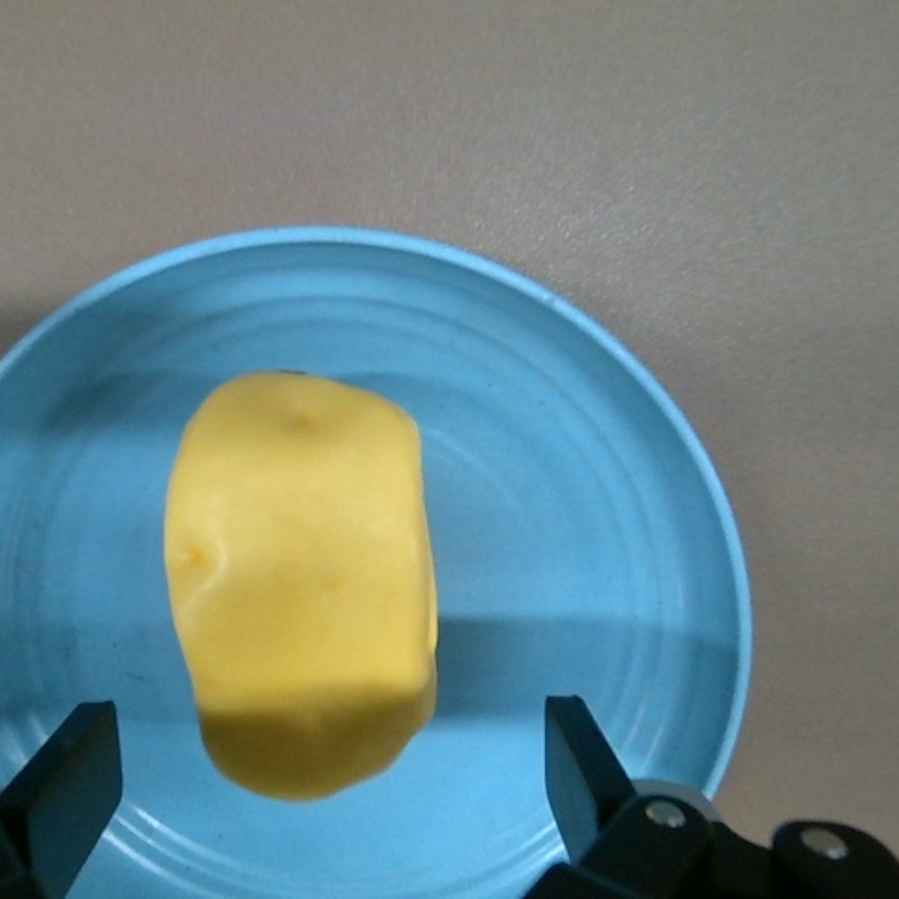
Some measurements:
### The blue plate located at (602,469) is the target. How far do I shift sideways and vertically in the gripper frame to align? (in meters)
0.062 m right and 0.055 m up

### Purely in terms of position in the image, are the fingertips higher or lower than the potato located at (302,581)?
lower

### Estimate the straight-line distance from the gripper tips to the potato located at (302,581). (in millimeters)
44 mm

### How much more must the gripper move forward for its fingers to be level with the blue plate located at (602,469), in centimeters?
0.9 cm

